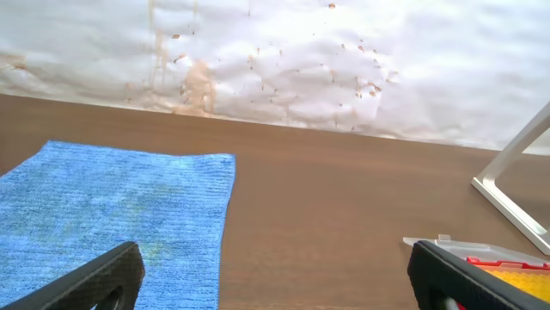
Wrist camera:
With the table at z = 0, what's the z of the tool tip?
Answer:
0.175 m.
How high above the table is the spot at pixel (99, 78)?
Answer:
0.055 m.
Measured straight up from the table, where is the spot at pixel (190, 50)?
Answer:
0.132 m.
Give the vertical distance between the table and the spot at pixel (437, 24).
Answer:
0.241 m.
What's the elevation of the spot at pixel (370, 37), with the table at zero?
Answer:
0.201 m.
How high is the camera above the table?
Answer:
0.254 m.
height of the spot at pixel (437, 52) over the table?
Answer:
0.191 m.
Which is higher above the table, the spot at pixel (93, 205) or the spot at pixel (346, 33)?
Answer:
The spot at pixel (346, 33).
